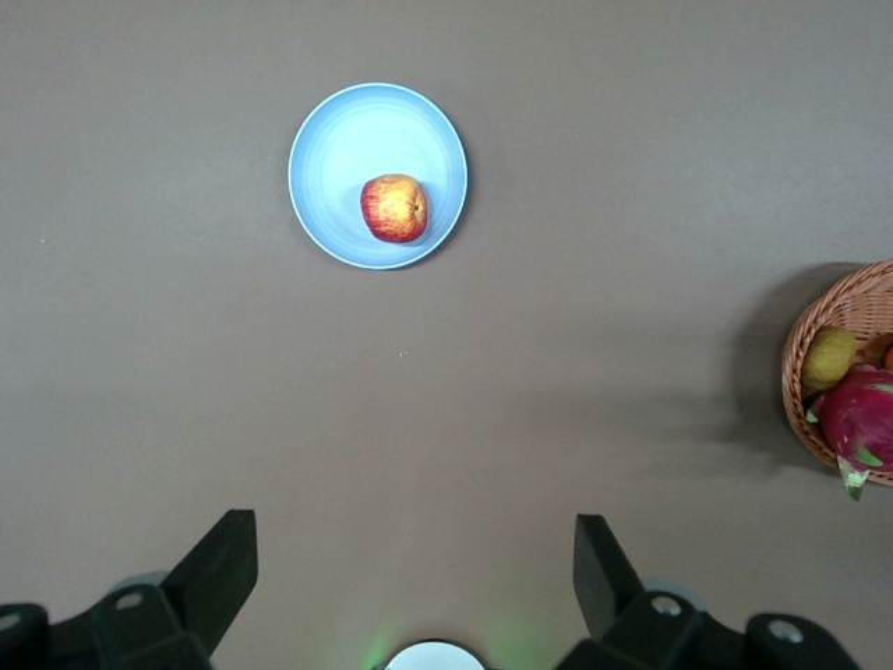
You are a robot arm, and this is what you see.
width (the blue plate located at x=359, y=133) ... 20.0 cm
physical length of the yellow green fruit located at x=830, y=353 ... 7.0 cm
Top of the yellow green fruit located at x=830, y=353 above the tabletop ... 6.7 cm
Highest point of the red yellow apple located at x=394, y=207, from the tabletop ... 7.3 cm
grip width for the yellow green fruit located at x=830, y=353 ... 4.9 cm
